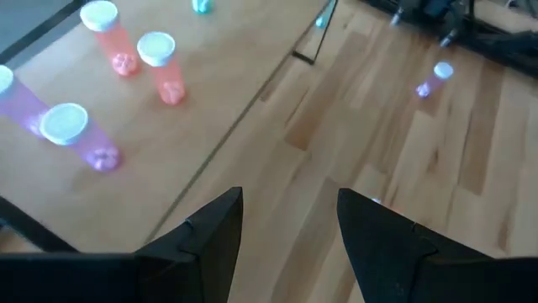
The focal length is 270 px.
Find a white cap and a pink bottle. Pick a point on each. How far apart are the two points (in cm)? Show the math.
White cap: pixel (155, 45), depth ≈ 19.7 cm
Pink bottle: pixel (99, 16), depth ≈ 20.4 cm
Gap across the image ≈ 5.3 cm
Depth gap = 20.4 − 19.7 = 0.7 cm
Total distance = √(gap across the image² + depth gap²) = √(5.3² + 0.7²) = 5.3 cm
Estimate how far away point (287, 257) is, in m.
0.342
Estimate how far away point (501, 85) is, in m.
0.504
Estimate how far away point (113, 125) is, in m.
0.233
